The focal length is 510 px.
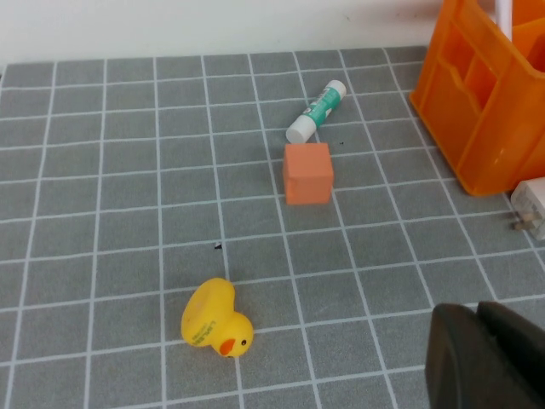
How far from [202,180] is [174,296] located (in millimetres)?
119

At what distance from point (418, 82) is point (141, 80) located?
28.5 cm

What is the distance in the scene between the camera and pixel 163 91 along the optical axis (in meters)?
0.538

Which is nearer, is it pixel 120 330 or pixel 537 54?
pixel 120 330

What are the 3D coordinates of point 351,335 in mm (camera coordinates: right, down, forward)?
(59, 90, 376)

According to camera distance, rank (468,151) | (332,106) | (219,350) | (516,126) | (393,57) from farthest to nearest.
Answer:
(393,57) → (332,106) → (468,151) → (516,126) → (219,350)

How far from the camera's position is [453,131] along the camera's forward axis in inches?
18.15

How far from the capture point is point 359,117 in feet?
1.718

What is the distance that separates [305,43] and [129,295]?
0.353 metres

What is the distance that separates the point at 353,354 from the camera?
367 mm

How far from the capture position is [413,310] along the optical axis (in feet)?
1.280

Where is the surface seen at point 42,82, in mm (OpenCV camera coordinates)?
(-237, -135, 540)

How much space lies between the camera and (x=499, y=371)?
82mm

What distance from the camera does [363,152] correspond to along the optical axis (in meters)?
0.493

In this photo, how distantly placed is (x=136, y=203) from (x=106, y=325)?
0.376 feet

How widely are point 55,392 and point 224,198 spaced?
19.8cm

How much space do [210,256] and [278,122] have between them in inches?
6.76

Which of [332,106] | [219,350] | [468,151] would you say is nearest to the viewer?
[219,350]

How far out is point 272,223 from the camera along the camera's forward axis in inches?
17.18

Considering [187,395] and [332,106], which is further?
[332,106]

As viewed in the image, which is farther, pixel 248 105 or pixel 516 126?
pixel 248 105

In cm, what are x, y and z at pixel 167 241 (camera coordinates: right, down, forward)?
(-8.4, 2.4, 42.2)

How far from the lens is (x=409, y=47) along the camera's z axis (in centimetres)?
59.8
